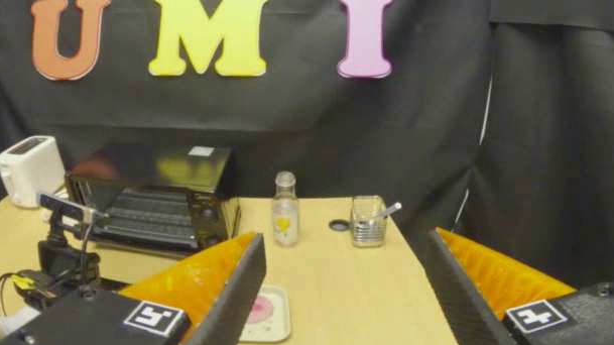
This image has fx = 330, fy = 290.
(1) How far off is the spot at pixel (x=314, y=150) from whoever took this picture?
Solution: 100.4 centimeters
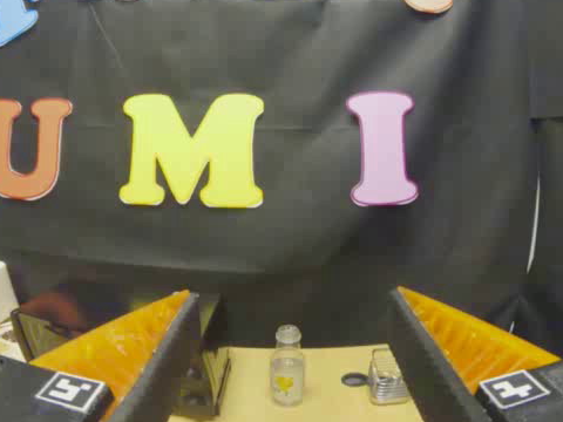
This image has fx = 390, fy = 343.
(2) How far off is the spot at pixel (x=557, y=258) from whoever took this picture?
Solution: 79.1 centimeters
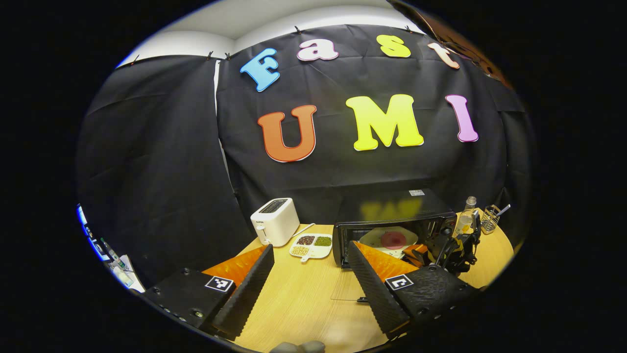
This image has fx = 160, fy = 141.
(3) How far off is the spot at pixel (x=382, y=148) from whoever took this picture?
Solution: 59.7 centimeters
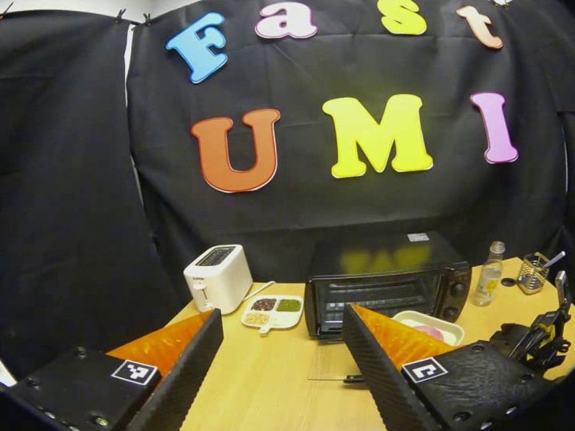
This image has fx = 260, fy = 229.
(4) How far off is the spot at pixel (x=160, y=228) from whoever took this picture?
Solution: 80.5 centimeters
